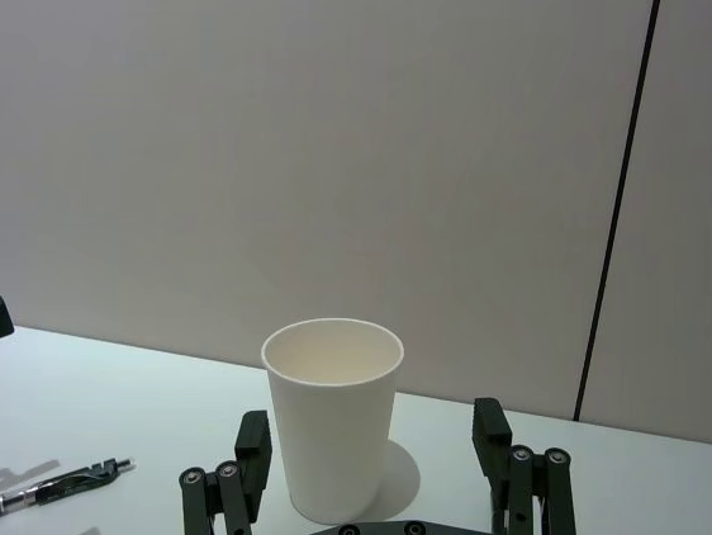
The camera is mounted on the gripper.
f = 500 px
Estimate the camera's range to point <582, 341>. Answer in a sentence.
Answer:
From the lens, point <582, 341> is about 0.385 m away.
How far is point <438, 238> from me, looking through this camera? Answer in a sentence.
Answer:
Seen from the camera, point <438, 238> lies at a depth of 0.391 m.
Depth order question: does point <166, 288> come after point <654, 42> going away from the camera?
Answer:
Yep
